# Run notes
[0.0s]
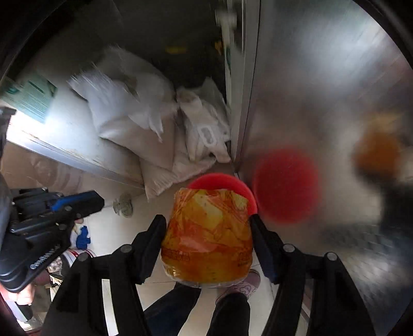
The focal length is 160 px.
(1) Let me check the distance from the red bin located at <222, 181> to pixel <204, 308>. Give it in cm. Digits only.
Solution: 63.2
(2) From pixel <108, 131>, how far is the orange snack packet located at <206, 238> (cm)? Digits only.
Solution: 34.1
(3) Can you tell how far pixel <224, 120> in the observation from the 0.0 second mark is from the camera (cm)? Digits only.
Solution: 34.9
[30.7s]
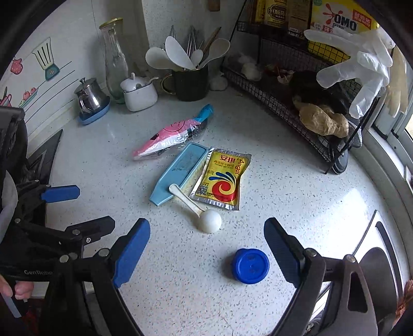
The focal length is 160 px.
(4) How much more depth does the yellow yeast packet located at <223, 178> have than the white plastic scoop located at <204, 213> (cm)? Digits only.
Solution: 3.6
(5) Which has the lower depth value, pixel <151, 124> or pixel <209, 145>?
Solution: pixel <209, 145>
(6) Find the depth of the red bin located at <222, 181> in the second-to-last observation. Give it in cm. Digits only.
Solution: 45.0
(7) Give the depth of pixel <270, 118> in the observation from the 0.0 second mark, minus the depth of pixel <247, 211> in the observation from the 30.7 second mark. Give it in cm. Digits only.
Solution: -4.0
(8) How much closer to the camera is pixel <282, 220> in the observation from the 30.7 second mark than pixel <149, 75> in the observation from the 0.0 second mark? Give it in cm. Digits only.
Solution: 6.6
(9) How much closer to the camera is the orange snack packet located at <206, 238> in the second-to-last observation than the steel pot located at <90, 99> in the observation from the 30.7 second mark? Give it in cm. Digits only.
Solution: 23.1
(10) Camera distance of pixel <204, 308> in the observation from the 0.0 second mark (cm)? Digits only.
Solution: 55.8
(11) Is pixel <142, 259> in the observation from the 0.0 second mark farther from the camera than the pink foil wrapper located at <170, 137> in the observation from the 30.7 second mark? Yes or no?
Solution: no
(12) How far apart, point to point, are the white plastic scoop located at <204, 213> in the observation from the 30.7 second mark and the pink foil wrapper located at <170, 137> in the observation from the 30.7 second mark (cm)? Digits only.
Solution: 13.1
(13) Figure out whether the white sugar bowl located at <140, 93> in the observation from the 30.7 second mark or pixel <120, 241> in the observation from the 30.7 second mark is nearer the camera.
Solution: pixel <120, 241> in the observation from the 30.7 second mark
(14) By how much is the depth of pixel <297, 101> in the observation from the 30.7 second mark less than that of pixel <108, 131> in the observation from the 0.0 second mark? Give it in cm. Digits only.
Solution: 5.5
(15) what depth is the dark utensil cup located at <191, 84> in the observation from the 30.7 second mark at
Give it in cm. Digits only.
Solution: 32.0
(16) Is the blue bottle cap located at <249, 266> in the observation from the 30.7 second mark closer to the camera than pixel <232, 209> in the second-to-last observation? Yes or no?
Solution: no
